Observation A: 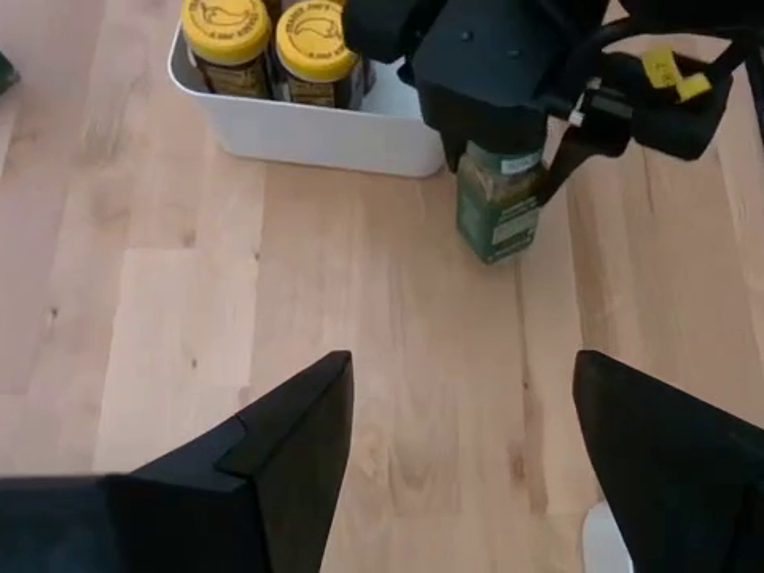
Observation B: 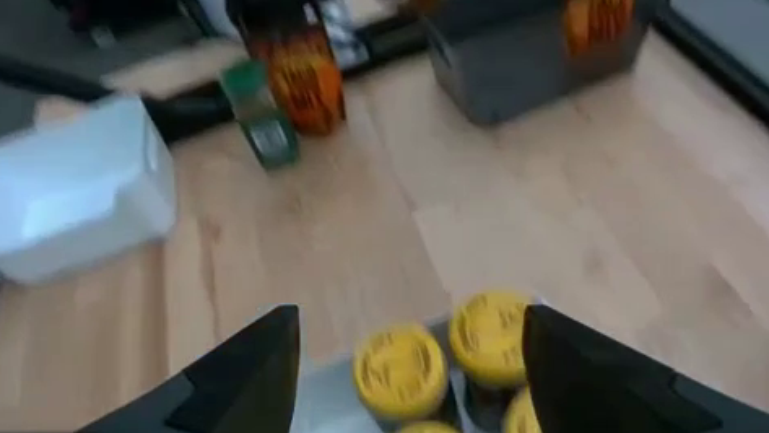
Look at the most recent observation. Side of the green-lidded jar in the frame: left.
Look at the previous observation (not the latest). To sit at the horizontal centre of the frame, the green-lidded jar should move left.
